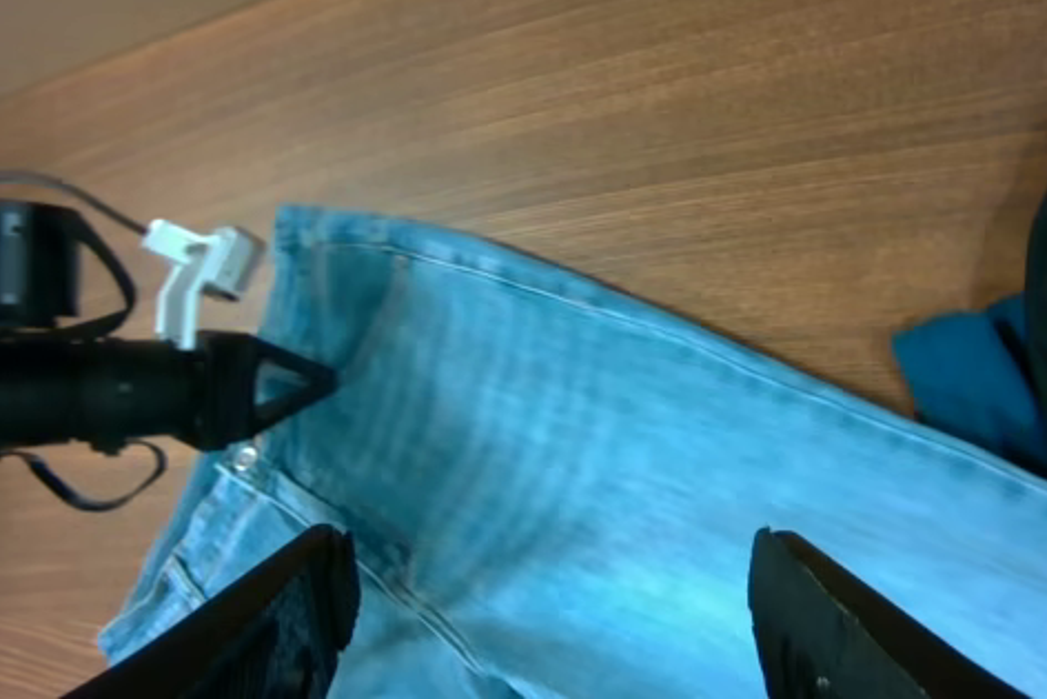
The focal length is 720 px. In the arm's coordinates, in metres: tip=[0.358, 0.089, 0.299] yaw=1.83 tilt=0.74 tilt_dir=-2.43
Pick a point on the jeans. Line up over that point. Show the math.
Jeans: at (555, 447)
Spot straight below the gripper: (769, 487)
Offset right in the image ≈ -0.121 m
Offset up in the image ≈ 0.021 m
Image right, in the arm's axes = (cos(yaw), sin(yaw)) = (cos(1.83), sin(1.83)) = (-0.256, 0.967)
Image up, in the arm's axes = (-sin(yaw), cos(yaw)) = (-0.967, -0.256)
Move = offset right * image right + offset up * image up = -0.121 * (-0.256, 0.967) + 0.021 * (-0.967, -0.256) = (0.011, -0.122) m
Target = tip + move = (0.358, 0.089) + (0.011, -0.122) = (0.369, -0.033) m
Distance to move = sqrt(0.011^2 + (-0.122)^2) = 0.122 m
Lined up already (within 0.02 m)? 0.122 >= 0.02, so no
